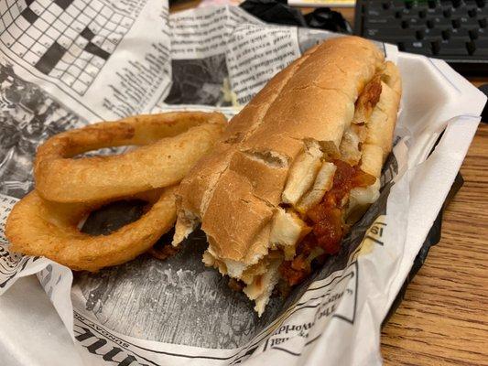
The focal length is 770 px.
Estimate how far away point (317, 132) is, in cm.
33.6
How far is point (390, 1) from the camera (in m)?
0.524
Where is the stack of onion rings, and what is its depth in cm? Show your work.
Position in the image: (108, 185)
Endpoints: (11, 249), (220, 113)
Span in the image = sqrt((220 - 11)**2 + (249 - 113)**2) = 249 px
Actual span ~ 12.4 cm
Distance = focal length * actual span / span in the image = 770 * 12.4 / 249 = 38.3 cm
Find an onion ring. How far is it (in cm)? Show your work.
Position in the image: (127, 166)
Endpoints: (36, 179), (222, 128)
Span in the image = sqrt((222 - 36)**2 + (179 - 128)**2) = 193 px
Actual span ~ 9.7 cm
Distance = focal length * actual span / span in the image = 770 * 9.7 / 193 = 38.7 cm
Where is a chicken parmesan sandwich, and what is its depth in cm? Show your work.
Position in the image: (294, 166)
Endpoints: (220, 270), (379, 50)
Span in the image = sqrt((379 - 220)**2 + (270 - 50)**2) = 271 px
Actual span ~ 12.0 cm
Distance = focal length * actual span / span in the image = 770 * 12.0 / 271 = 34.1 cm
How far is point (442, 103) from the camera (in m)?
0.377
